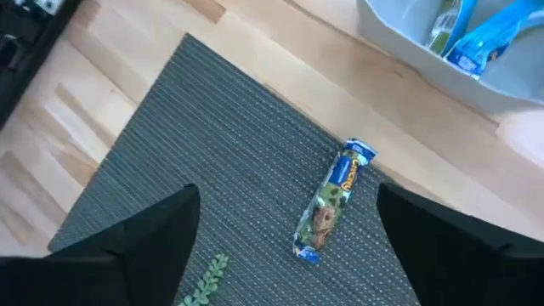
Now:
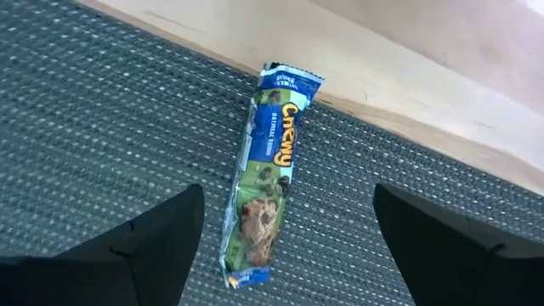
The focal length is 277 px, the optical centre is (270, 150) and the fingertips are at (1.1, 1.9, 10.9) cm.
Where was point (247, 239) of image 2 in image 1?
[314, 226]
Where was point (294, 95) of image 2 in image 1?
[360, 156]
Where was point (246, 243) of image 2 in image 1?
[313, 228]
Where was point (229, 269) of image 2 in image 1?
[299, 241]
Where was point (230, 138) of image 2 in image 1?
[319, 171]
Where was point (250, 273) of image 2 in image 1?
[308, 250]
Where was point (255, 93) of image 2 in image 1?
[340, 150]
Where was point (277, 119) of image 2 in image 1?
[348, 164]
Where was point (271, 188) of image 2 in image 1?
[335, 201]
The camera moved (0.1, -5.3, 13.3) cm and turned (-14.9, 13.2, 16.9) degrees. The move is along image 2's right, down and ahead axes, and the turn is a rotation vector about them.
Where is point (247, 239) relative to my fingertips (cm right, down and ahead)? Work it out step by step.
Same point in image 1: (314, 226)
Lens distortion: small
Without the rotation = (314, 226) rotated by (14.9, -13.2, -16.9) degrees = (259, 146)
Shift in y = 146 - 239 = -93 px
Pixels from centre = 146 - 150 = -4 px
Depth = (focal length × move down - pixels from centre × move ahead) / shift = (277 × (-5.3) - (-4) × 13.3) / (-93) = (-1468.1 - (-53.2)) / (-93) = -1414.9 / (-93) = 15.2 cm
Right of the camera = (x - centre x) × depth / focal length = (247 - 270) × 15.2 / 277 = -1.3 cm
Down from the camera = (y - centre y) × depth / focal length = (239 - 150) × 15.2 / 277 = 4.9 cm
Offset = (right, down, depth) - fingertips = (-1.3, 4.9, 15.2) - (1.1, 1.9, 10.9) = (-2.4, 3.0, 4.3) cm
Would the fingertips close on that exact spot? no
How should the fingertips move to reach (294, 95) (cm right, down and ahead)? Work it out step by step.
Same point in image 1: (360, 156)
Lens distortion: small
Without the rotation = (360, 156) rotated by (14.9, -13.2, -16.9) degrees = (283, 68)
Shift in y = 68 - 95 = -27 px
Pixels from centre = 68 - 150 = -82 px
Depth = (focal length × move down - pixels from centre × move ahead) / shift = (277 × (-5.3) - (-82) × 13.3) / (-27) = (-1468.1 - (-1090.6)) / (-27) = -377.5 / (-27) = 14.0 cm
Right of the camera = (x - centre x) × depth / focal length = (294 - 270) × 14.0 / 277 = 1.2 cm
Down from the camera = (y - centre y) × depth / focal length = (95 - 150) × 14.0 / 277 = -2.8 cm
Offset = (right, down, depth) - fingertips = (1.2, -2.8, 14.0) - (1.1, 1.9, 10.9) = (0.1, -4.7, 3.1) cm
Would the fingertips close on that exact spot? no
